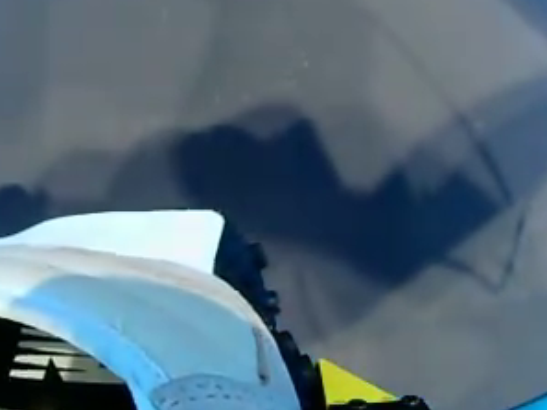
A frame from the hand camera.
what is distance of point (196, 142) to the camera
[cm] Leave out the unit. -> 28.0
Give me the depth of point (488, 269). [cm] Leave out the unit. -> 32.1
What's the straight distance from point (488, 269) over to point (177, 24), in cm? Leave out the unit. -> 34.4
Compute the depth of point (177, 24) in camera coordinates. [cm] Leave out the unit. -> 27.3
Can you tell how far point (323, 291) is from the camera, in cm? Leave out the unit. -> 30.0
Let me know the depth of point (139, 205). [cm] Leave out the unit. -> 27.7
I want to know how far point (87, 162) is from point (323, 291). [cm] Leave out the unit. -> 20.8
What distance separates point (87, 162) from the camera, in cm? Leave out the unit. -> 27.0
